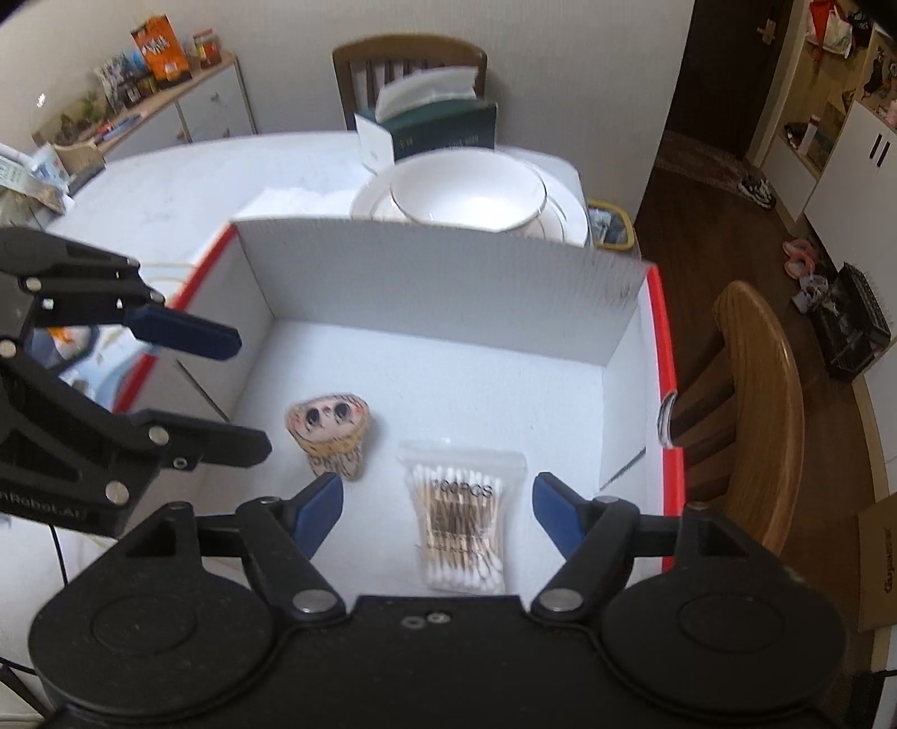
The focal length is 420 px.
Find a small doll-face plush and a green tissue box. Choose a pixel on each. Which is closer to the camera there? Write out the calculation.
Small doll-face plush: pixel (331, 432), depth ≈ 24.6 cm
Green tissue box: pixel (431, 129), depth ≈ 38.9 cm
Compare the depths: 24.6 < 38.9
Closer to the camera: small doll-face plush
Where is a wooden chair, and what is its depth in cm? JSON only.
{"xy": [752, 404], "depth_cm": 29.7}
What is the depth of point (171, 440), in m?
0.112
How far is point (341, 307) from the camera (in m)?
0.303
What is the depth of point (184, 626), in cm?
4.3
